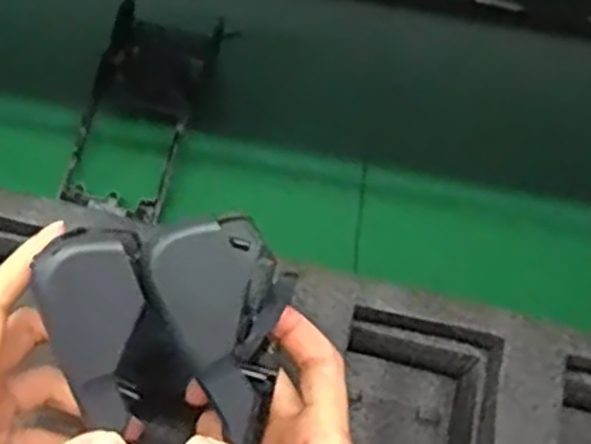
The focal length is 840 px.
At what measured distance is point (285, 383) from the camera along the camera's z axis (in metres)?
0.38

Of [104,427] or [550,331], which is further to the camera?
[550,331]

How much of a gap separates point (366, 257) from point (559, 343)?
0.15 metres

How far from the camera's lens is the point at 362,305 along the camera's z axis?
1.540 feet

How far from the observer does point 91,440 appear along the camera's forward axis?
0.979 feet

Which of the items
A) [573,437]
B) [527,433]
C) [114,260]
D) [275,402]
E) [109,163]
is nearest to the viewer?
[114,260]

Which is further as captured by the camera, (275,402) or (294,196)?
(294,196)

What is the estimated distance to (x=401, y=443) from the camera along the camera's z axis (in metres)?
0.51

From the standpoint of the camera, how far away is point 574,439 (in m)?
0.52

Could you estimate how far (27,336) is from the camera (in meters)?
0.36

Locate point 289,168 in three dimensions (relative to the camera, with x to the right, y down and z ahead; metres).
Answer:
(-0.006, -0.038, 0.617)

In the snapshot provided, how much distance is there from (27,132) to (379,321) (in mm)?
310

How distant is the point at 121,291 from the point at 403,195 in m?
0.36

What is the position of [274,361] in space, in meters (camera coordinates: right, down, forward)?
(-0.010, 0.063, 0.379)

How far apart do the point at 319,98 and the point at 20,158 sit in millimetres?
228

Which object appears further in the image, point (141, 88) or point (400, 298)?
point (141, 88)

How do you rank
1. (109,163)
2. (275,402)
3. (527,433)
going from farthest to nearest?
(109,163), (527,433), (275,402)

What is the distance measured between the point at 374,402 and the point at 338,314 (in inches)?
3.23

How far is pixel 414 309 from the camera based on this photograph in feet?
1.54

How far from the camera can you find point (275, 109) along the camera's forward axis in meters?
0.65

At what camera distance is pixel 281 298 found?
14.88 inches

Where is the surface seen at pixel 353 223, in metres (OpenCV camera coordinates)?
(0.039, 0.002, 0.609)

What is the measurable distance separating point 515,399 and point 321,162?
9.31 inches
